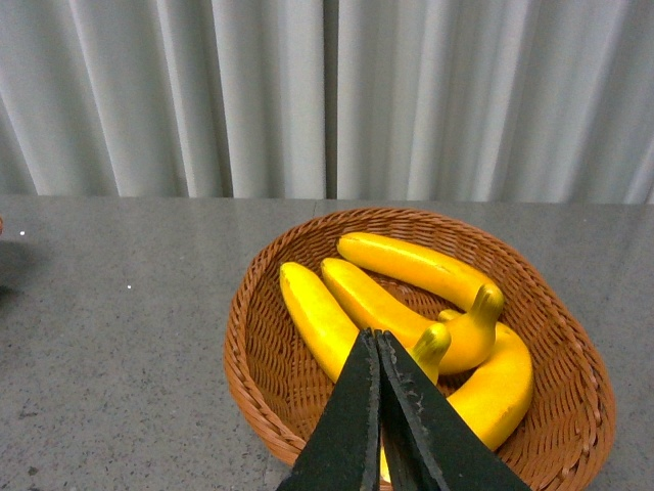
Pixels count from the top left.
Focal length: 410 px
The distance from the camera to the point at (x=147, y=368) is 34 cm.
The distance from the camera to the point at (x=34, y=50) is 59 cm.
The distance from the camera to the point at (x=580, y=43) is 56 cm.
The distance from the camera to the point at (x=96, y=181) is 72 cm.
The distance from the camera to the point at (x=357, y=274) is 39 cm.
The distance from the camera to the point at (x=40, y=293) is 44 cm.
